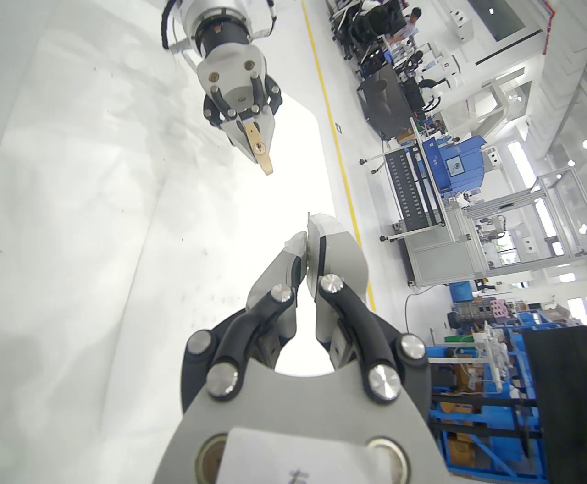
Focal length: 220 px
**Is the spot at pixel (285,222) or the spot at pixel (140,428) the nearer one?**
the spot at pixel (140,428)

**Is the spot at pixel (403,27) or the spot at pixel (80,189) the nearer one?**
the spot at pixel (80,189)

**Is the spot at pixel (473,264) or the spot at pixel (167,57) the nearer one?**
the spot at pixel (167,57)

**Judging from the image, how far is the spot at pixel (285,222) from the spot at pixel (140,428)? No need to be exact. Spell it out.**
thirty-six centimetres

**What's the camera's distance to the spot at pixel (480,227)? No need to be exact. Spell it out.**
two hundred thirty-eight centimetres

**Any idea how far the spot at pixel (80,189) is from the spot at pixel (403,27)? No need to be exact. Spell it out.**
five hundred fifty-one centimetres

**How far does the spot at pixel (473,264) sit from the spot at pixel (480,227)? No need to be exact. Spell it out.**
forty-three centimetres

